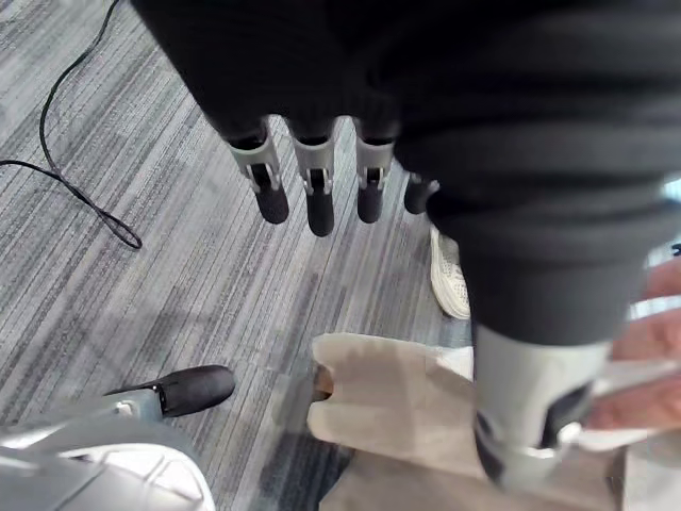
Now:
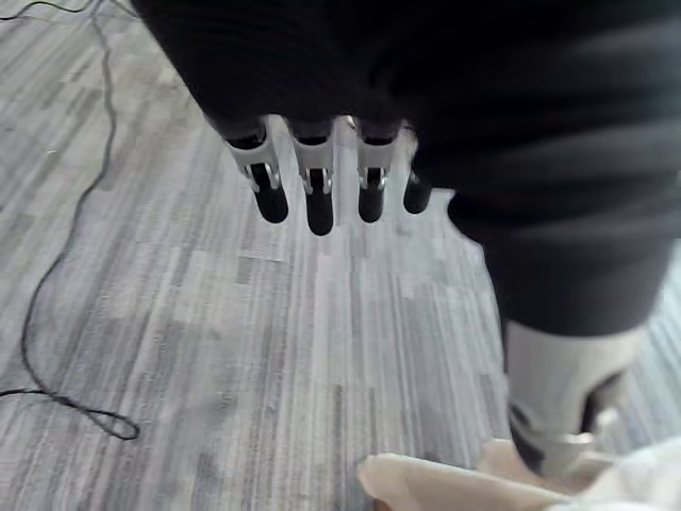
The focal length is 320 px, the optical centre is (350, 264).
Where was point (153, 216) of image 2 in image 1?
hidden
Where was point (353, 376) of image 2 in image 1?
[332, 272]
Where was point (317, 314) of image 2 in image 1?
hidden
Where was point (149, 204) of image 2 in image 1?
hidden
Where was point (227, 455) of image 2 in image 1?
[198, 294]
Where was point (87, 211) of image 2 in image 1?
[113, 19]
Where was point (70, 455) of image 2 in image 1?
[51, 242]
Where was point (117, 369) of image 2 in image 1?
[111, 184]
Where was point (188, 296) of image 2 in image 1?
[196, 142]
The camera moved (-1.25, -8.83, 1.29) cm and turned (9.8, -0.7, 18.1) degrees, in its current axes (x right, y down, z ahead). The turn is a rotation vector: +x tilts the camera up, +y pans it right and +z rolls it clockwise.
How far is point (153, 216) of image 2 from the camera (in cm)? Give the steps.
Match in image 1: hidden, so can't triangulate
Estimated depth ≈ 71.0 cm
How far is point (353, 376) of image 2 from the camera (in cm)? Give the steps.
Match in image 1: (332, 272)
Lens distortion: small
Without the rotation = (332, 272) rotated by (-9.8, 0.7, -18.1) degrees = (348, 331)
Disparity in y = 331 - 376 = -45 px
Pixels from centre = 331 - 264 = 67 px
Depth = (focal length * move down - pixels from centre * move ahead) / disparity = (320 * (-8.83) - 67 * 1.29) / (-45) = (-2825.6 - 86.43) / (-45) = -2912.03 / (-45) = 64.7 cm
